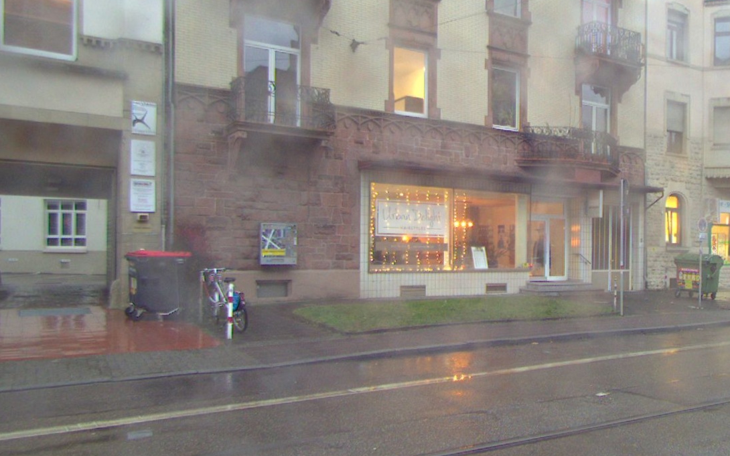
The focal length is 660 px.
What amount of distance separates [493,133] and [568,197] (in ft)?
13.2

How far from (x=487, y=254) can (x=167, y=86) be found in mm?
12759

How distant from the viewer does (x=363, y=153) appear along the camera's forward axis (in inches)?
733

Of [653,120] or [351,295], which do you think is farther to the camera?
[653,120]

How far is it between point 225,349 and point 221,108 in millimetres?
7561

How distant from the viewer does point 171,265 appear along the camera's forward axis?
1365 cm

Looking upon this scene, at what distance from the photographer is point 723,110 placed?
80.7 feet

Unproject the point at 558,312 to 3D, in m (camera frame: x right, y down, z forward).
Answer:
(4.33, 1.82, 14.26)

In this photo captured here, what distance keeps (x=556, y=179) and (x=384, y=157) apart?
20.7 ft

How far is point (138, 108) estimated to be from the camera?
16.0 m

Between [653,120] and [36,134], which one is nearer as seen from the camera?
[36,134]

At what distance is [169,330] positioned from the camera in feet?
37.1

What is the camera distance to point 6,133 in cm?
1577

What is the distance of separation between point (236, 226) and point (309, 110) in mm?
3470

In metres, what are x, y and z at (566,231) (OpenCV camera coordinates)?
(7.06, 0.10, 22.32)

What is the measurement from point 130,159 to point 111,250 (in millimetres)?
2175

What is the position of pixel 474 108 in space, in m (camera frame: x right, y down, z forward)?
(3.40, -3.57, 20.22)

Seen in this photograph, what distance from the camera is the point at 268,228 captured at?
17103 mm

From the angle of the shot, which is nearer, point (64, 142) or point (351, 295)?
point (64, 142)

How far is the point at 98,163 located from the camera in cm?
1652

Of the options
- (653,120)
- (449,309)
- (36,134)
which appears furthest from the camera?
(653,120)

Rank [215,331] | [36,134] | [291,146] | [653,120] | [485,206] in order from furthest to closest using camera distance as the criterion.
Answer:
[485,206] → [653,120] → [291,146] → [36,134] → [215,331]

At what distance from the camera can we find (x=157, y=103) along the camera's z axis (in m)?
16.3
